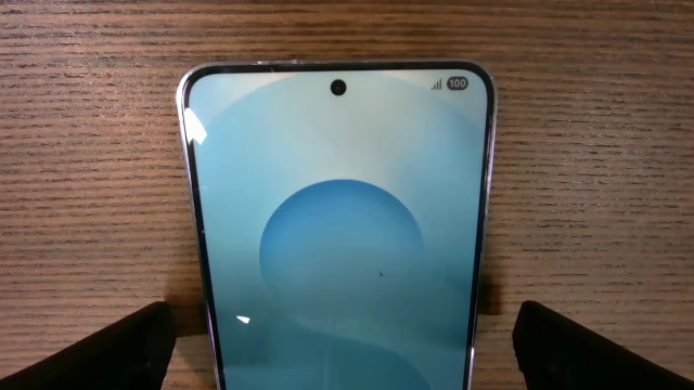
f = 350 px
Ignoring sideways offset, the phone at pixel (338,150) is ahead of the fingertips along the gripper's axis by 0.6 centimetres.
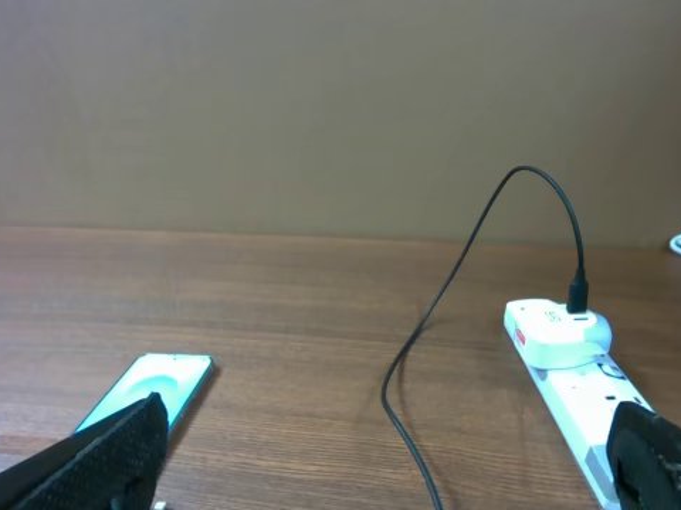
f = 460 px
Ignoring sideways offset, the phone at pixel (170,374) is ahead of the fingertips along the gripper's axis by 22.6 centimetres.
